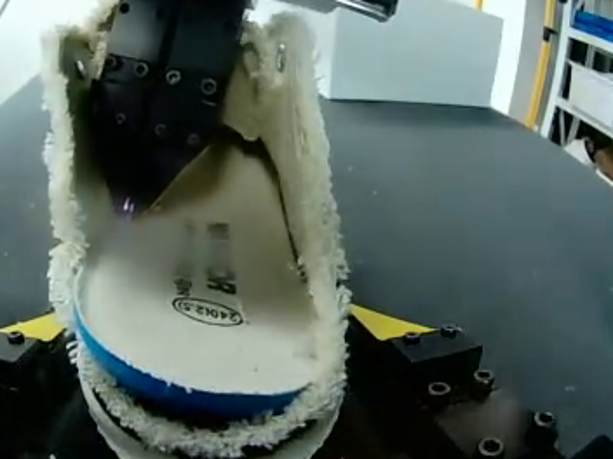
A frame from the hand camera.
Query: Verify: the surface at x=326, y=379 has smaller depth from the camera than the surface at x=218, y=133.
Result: yep
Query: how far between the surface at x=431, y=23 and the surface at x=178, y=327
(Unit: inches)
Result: 17.6
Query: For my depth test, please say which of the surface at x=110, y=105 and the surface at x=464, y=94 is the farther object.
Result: surface at x=464, y=94
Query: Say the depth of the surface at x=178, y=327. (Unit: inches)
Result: 3.2
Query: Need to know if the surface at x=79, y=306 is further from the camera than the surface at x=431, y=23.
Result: nope
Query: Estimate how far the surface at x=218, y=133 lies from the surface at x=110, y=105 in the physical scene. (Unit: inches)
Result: 1.6
